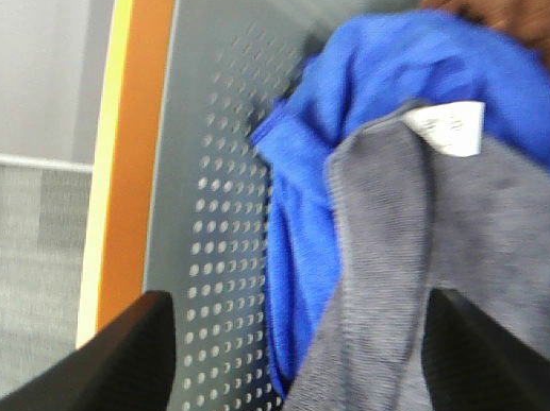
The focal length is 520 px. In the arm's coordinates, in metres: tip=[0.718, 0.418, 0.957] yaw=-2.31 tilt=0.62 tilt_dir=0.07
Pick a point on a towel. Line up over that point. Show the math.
Towel: at (469, 277)
Going straight down, the gripper lands at: (430, 271)
Gap right in the image ≈ 0.018 m
Gap up in the image ≈ -0.002 m
Image right, in the arm's axes = (cos(yaw), sin(yaw)) = (cos(-2.31), sin(-2.31)) = (-0.674, -0.739)
Image up, in the arm's axes = (-sin(yaw), cos(yaw)) = (0.739, -0.674)
Move = gap right × image right + gap up × image up = 0.018 × (-0.674, -0.739) + (-0.002) × (0.739, -0.674) = (-0.014, -0.012) m
New position = tip + move = (0.718, 0.418) + (-0.014, -0.012) = (0.704, 0.406) m
Length of the move = √((-0.014)² + (-0.012)²) = 0.018 m
Lined up before the move (within 0.02 m)? 0.018 < 0.02, so yes
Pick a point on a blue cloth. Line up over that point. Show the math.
Blue cloth: at (407, 75)
Going straight down, the gripper lands at: (430, 271)
Gap right in the image ≈ -0.013 m
Gap up in the image ≈ 0.098 m
Image right, in the arm's axes = (cos(yaw), sin(yaw)) = (cos(-2.31), sin(-2.31)) = (-0.674, -0.739)
Image up, in the arm's axes = (-sin(yaw), cos(yaw)) = (0.739, -0.674)
Move = gap right × image right + gap up × image up = -0.013 × (-0.674, -0.739) + 0.098 × (0.739, -0.674) = (0.081, -0.056) m
New position = tip + move = (0.718, 0.418) + (0.081, -0.056) = (0.799, 0.362) m
Length of the move = √(0.081² + (-0.056)²) = 0.098 m
Lined up before the move (within 0.02 m)? 0.098 ≥ 0.02, so no
